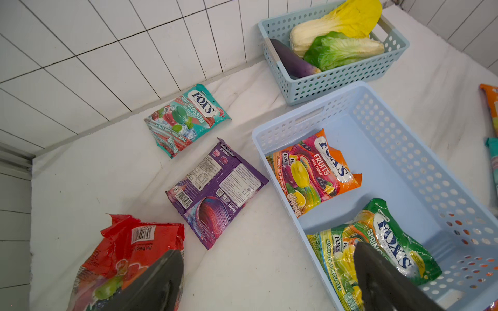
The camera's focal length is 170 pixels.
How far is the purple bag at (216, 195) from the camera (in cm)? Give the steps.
Actual span ≈ 11.9 cm
Endpoints: (189, 172), (237, 213)
Span in the image = sqrt((237 - 189)^2 + (213 - 172)^2) = 63 px
Distance = focal length * actual span / span in the image = 170 * 11.9 / 63 = 32.1 cm
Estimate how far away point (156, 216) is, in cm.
33.5
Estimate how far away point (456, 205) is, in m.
0.27
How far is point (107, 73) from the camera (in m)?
0.36
